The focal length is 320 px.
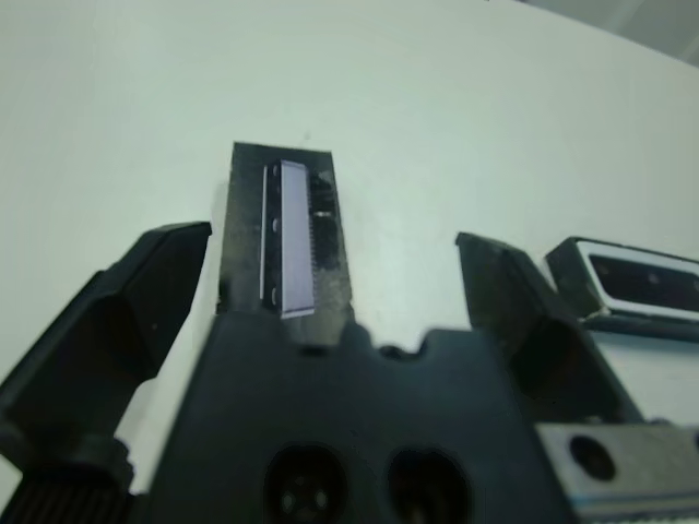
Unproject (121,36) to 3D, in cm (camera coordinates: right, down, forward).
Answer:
(-17.9, -19.5, 27.2)

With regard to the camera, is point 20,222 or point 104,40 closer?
point 20,222

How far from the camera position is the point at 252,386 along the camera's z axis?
4.8 centimetres

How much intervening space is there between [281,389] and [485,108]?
34.5 centimetres

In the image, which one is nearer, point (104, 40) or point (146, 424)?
point (146, 424)

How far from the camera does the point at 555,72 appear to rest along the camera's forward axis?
391mm

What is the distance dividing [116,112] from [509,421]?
27.5 cm

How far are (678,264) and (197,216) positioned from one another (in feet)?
0.953

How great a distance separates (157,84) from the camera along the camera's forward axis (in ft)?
0.799

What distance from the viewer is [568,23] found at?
0.530 m

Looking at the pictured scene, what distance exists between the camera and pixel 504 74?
1.171 ft

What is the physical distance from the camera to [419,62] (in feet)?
1.099

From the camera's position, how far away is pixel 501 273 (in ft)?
0.286

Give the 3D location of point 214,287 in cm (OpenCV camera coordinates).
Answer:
(-5.8, 1.2, 16.1)

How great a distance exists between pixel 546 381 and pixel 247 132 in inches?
8.90

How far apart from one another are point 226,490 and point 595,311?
0.199 meters

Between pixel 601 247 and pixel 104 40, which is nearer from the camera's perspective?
pixel 601 247

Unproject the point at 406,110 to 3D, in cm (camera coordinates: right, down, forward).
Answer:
(6.7, -13.3, 28.0)

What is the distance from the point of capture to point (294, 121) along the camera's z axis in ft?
0.806

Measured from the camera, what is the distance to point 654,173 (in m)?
0.301

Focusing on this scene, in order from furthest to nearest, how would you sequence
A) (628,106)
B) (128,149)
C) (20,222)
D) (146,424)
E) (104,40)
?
(628,106)
(104,40)
(128,149)
(20,222)
(146,424)

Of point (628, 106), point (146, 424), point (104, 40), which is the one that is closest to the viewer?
point (146, 424)

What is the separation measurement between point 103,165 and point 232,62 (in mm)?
150
